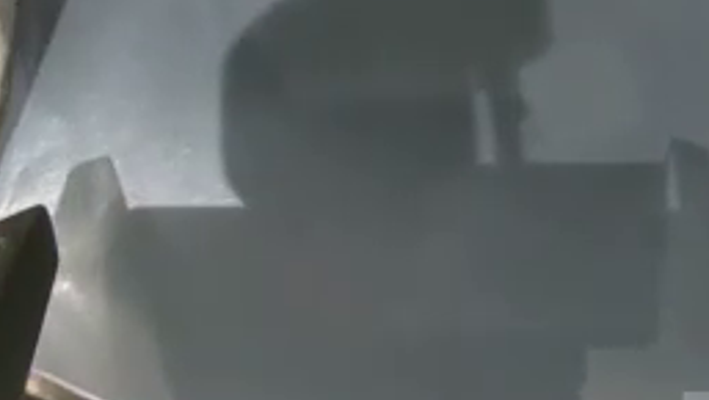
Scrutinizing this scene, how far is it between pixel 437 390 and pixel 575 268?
0.031m

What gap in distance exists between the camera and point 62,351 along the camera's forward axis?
15.5 cm

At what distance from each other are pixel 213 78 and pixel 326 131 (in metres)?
0.021

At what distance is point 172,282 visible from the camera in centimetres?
15.2

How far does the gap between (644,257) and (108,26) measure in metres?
0.097

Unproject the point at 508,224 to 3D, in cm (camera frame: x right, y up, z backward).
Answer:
(2.6, -0.4, -15.3)

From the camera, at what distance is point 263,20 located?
15.1cm

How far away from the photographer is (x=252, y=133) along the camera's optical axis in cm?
15.1

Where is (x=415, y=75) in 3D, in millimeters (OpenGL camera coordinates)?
(10, 21, -153)

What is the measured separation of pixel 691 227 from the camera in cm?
15.5

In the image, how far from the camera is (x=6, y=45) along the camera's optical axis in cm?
14.9

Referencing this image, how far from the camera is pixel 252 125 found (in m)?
0.151

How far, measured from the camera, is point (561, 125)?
0.154 m

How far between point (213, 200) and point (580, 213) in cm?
6.2

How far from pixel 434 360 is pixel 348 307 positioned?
0.056ft

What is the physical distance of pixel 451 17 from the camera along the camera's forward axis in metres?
0.153

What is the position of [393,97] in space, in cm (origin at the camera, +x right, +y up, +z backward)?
(0.6, 1.7, -15.2)
